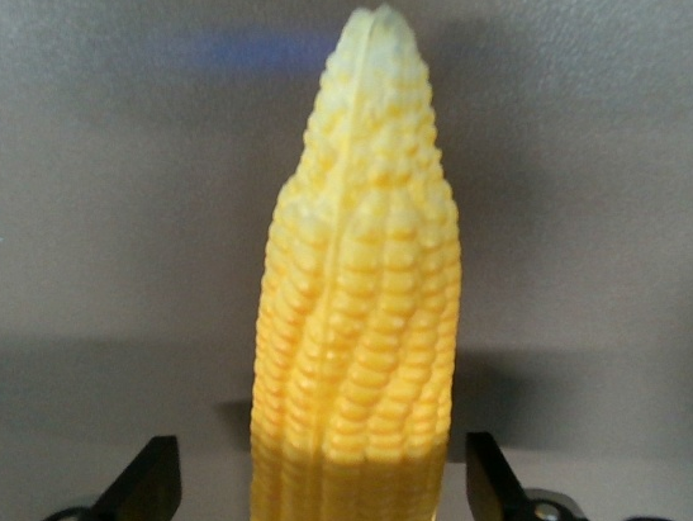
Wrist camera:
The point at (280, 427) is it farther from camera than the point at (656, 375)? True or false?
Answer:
false
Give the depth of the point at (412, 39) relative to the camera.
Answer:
~9.4 centimeters
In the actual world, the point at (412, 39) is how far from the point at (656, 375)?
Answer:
~11.2 centimeters
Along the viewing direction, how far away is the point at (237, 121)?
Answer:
~11.4 centimeters
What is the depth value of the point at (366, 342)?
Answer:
~10.1 centimeters
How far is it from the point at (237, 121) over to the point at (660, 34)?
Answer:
~9.2 centimeters
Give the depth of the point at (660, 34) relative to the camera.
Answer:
~9.8 centimeters
